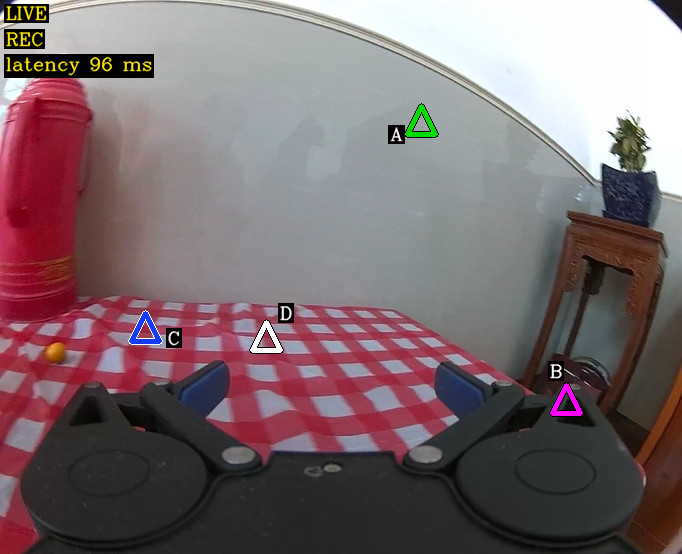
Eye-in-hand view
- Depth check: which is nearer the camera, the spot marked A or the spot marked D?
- The spot marked D.
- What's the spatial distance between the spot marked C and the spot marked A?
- 60.5 cm.
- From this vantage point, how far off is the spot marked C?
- 34.9 cm.
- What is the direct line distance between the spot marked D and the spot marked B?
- 36.5 cm.
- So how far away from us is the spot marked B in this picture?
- 7.0 cm.
